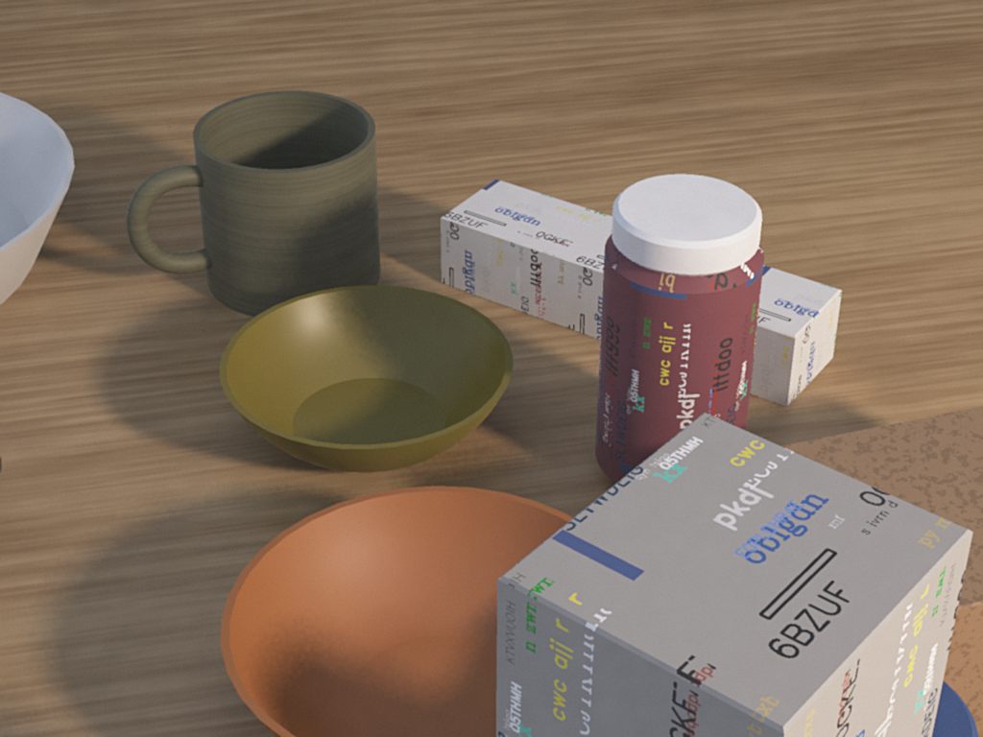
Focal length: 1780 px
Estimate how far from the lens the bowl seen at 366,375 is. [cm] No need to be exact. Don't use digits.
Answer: seventy-nine centimetres
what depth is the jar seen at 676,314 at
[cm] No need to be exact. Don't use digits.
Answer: sixty-seven centimetres
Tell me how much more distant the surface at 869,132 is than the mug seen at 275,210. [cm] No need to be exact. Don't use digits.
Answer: twenty centimetres
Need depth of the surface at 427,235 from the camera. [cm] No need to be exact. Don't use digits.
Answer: ninety-one centimetres
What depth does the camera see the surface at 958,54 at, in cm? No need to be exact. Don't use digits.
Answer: one hundred ten centimetres
